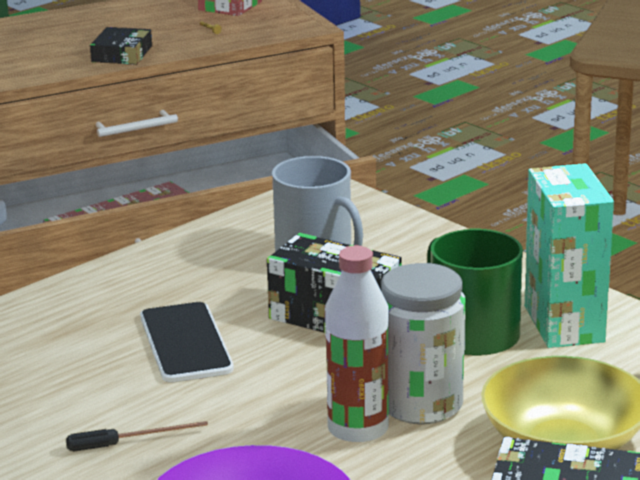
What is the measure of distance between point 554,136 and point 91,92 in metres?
1.596

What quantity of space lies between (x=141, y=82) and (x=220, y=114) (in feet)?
0.447

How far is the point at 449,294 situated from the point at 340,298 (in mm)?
102

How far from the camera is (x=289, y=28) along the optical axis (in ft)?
8.958

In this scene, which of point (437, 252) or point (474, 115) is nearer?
point (437, 252)

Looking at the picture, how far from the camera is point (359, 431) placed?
66.69 inches

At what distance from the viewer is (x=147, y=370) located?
1.826 m

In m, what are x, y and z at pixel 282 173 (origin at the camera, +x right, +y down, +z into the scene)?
(-0.041, -0.073, 2.012)

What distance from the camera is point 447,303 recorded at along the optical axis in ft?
5.489

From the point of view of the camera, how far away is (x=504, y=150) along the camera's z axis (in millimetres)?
3872

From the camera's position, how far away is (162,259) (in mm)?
2046

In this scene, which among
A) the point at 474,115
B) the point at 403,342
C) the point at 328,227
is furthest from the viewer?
the point at 474,115

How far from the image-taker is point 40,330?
6.248 ft

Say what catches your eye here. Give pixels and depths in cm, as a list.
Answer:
- bottle (357, 351): 165.7 cm
- jar (424, 342): 167.9 cm

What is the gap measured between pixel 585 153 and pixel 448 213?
519 millimetres

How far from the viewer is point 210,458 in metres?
1.642

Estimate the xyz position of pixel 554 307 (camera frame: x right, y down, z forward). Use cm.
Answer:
(23.3, 6.7, 182.9)

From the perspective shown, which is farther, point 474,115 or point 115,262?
point 474,115
